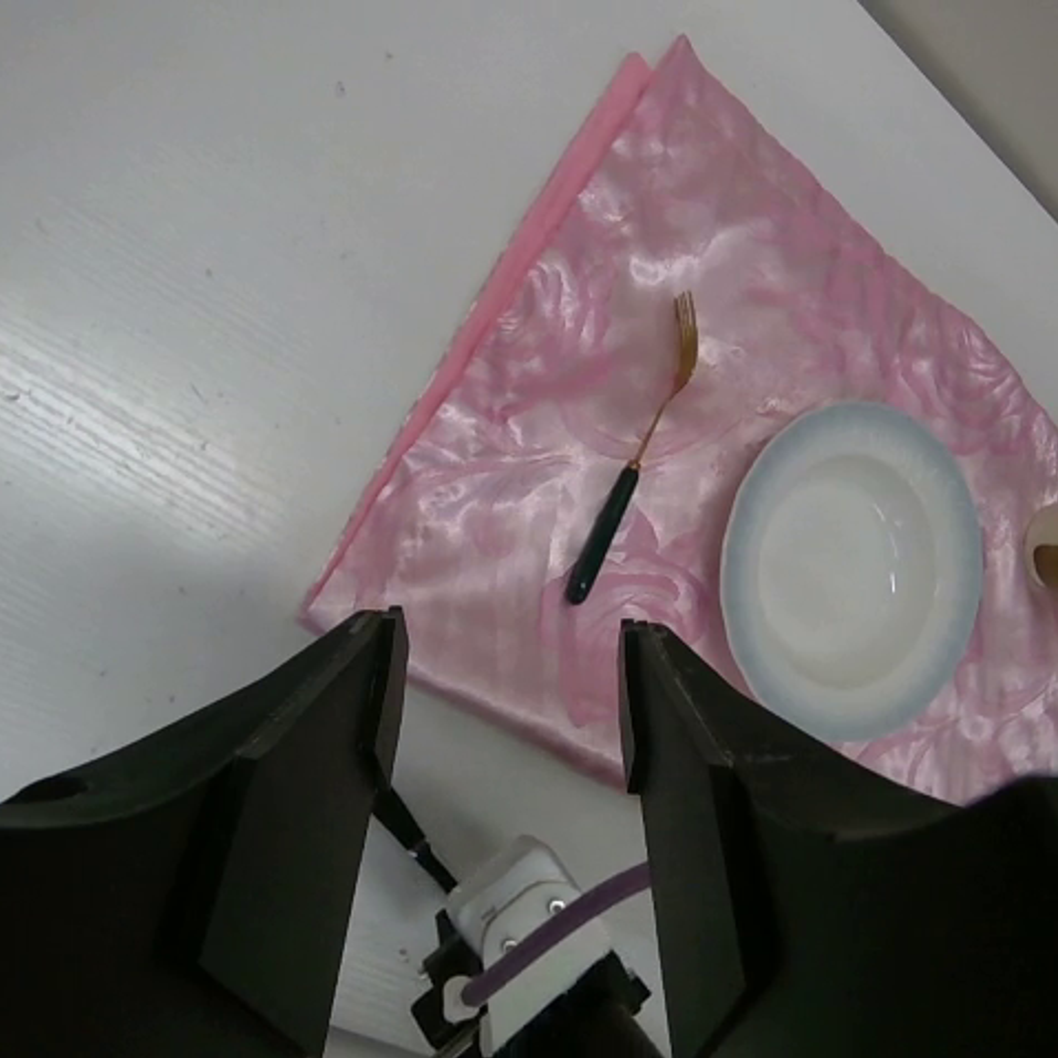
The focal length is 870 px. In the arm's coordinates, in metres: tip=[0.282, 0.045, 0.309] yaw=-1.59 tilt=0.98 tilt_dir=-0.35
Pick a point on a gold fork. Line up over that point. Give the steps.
Gold fork: at (593, 557)
Where the gripper would land: (263, 582)
Error right in the image ~ 0.176 m
Error up in the image ~ 0.013 m
Image right, in the arm's axes = (cos(yaw), sin(yaw)) = (cos(-1.59), sin(-1.59)) = (-0.019, -1.000)
Image up, in the arm's axes = (-sin(yaw), cos(yaw)) = (1.000, -0.019)
Move = error right * image right + error up * image up = 0.176 * (-0.019, -1.000) + 0.013 * (1.000, -0.019) = (0.010, -0.176) m
New position = tip + move = (0.282, 0.045) + (0.010, -0.176) = (0.292, -0.131) m
Length of the move = sqrt(0.010**2 + (-0.176)**2) = 0.176 m
Lined up already (within 0.02 m)? 0.176 >= 0.02, so no
